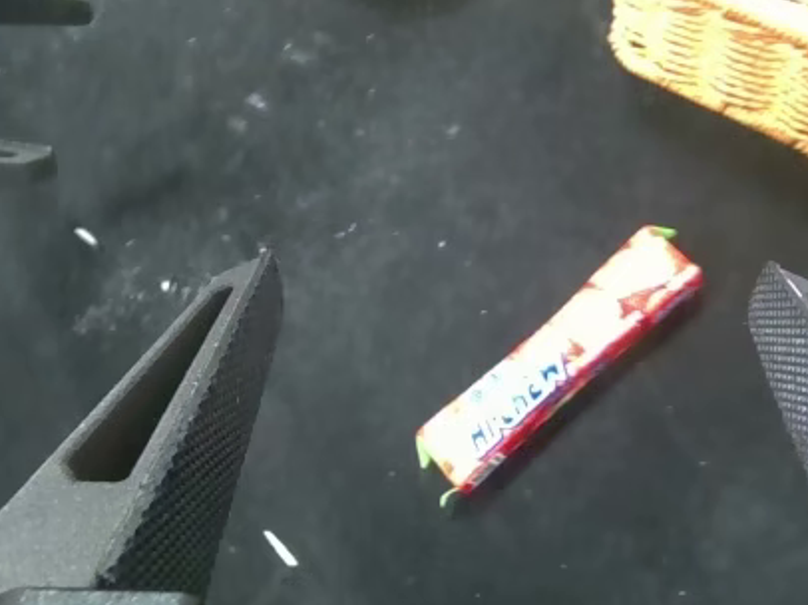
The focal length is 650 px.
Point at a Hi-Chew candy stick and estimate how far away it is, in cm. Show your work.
Pixel: (645, 279)
Opposite edges: (438, 464), (678, 251)
Span in the image = √((678 − 438)² + (464 − 251)²) = 321 px
True span ≈ 12.5 cm
Depth = focal length × true span ÷ span in the image = 650 × 12.5 ÷ 321 = 25.3 cm
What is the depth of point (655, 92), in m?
0.292
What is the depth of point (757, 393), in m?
0.243
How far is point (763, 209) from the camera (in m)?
0.263
